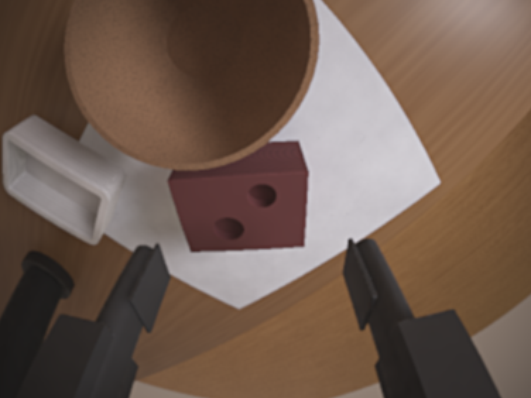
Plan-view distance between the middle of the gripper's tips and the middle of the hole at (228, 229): 29 millimetres
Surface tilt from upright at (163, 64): 53 degrees
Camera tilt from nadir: 37 degrees
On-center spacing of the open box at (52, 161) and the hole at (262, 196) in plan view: 176 millimetres
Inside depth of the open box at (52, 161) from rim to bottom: 29 millimetres
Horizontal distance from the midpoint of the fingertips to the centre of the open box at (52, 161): 171 millimetres
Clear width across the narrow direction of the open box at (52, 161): 57 millimetres
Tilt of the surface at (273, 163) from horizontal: 90 degrees
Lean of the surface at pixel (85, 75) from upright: 5 degrees
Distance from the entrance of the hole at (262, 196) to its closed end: 8 millimetres
